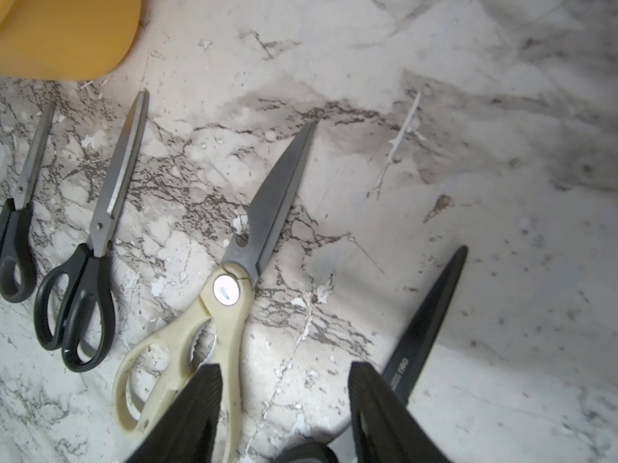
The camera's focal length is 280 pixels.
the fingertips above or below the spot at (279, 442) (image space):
Above.
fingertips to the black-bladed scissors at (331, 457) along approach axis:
7mm.
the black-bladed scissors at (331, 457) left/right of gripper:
Right.
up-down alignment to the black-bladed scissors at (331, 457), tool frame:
Down: 59mm.
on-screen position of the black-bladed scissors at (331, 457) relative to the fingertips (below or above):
Below.
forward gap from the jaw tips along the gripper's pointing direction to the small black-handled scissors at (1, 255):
100mm.
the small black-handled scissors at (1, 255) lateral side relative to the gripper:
Left.
